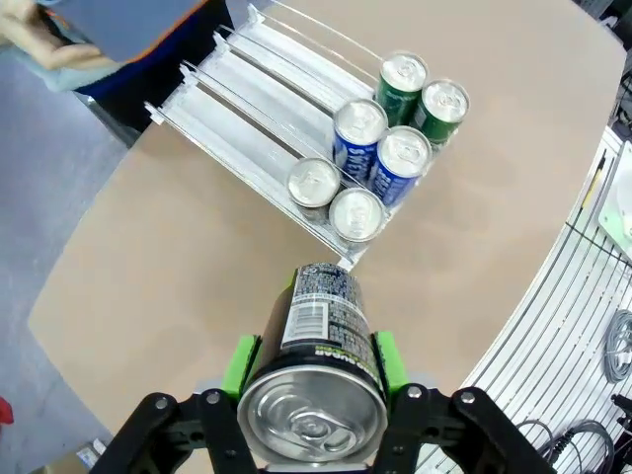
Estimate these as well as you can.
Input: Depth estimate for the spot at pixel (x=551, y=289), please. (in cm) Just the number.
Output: 56.3
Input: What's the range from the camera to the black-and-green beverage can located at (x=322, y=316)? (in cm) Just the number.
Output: 13.0
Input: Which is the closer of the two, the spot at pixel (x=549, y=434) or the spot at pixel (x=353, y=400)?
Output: spot at pixel (x=353, y=400)
